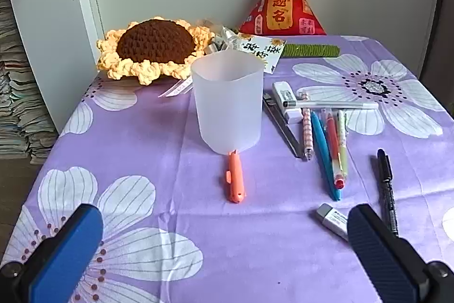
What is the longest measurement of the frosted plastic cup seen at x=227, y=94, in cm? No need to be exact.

I'd say 11 cm.

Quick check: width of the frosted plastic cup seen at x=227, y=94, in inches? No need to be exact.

Around 3 in across.

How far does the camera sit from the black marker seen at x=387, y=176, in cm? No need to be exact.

Close to 27 cm.

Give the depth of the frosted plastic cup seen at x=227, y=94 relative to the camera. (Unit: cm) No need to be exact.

The frosted plastic cup seen at x=227, y=94 sits about 28 cm away.

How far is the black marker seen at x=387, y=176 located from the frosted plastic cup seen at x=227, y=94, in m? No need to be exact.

Roughly 0.19 m.

